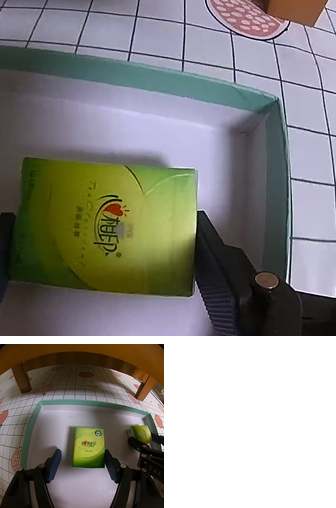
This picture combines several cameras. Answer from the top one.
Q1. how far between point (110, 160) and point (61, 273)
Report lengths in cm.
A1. 5.7 centimeters

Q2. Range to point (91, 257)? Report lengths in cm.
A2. 10.1 centimeters

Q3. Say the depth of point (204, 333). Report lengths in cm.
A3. 12.0 centimeters

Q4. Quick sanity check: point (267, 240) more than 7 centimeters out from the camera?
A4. Yes

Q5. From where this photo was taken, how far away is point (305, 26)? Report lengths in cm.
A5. 19.7 centimeters

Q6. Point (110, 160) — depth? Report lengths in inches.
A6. 5.5 inches

